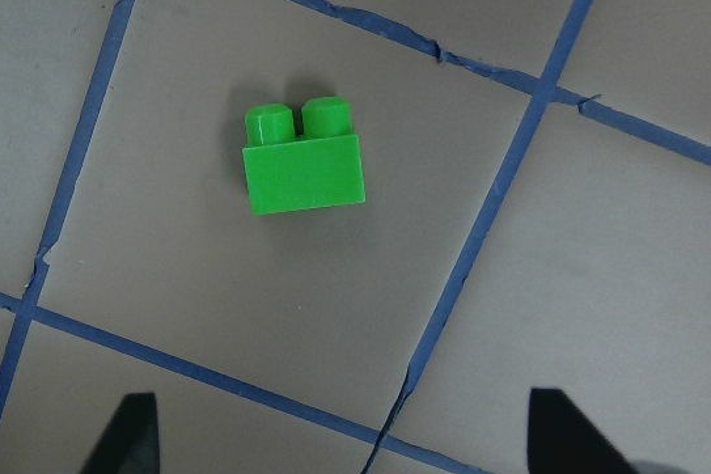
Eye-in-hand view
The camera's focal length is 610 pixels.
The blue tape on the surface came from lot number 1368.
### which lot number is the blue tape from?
The blue tape is from lot number 1368.

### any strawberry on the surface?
No, none visible.

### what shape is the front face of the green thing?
Its front face is roughly rectangular.

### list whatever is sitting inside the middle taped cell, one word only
Brick

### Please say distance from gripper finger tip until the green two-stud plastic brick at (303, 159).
17.7 cm

